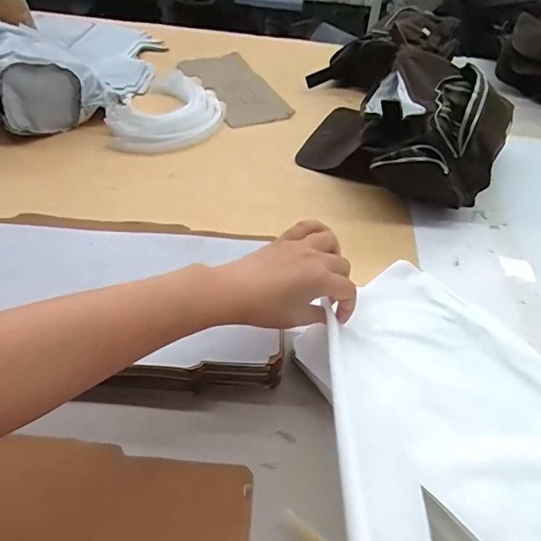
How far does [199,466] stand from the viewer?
381 mm

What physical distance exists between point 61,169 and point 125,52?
1.410 ft

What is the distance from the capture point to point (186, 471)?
37.8 centimetres

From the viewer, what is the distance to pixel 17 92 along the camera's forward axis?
673 mm

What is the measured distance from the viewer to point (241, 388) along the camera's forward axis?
430 mm

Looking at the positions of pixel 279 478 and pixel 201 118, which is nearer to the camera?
pixel 279 478

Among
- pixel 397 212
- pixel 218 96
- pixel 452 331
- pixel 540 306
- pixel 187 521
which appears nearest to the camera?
pixel 187 521

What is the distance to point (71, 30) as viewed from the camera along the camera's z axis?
1026 mm

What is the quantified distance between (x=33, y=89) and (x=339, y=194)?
0.491 meters

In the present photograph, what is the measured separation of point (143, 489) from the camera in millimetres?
364

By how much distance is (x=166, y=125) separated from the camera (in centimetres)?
74.1

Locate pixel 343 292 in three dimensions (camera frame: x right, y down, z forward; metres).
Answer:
(0.065, 0.019, 0.400)

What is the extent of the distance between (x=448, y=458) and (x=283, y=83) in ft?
2.491

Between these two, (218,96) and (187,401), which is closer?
(187,401)

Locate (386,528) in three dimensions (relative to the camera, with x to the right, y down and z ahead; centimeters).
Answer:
(6.5, 14.6, 25.5)

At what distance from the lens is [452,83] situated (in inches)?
28.34

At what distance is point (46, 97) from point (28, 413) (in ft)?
1.914

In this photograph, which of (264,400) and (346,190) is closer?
(264,400)

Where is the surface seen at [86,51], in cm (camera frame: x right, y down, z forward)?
(-38.9, -46.1, 95.2)

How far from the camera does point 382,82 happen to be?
0.781m

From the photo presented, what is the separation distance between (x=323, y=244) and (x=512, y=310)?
266mm

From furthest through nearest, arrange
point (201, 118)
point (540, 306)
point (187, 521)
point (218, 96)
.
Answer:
point (218, 96) > point (201, 118) > point (540, 306) > point (187, 521)

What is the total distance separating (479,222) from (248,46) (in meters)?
0.670
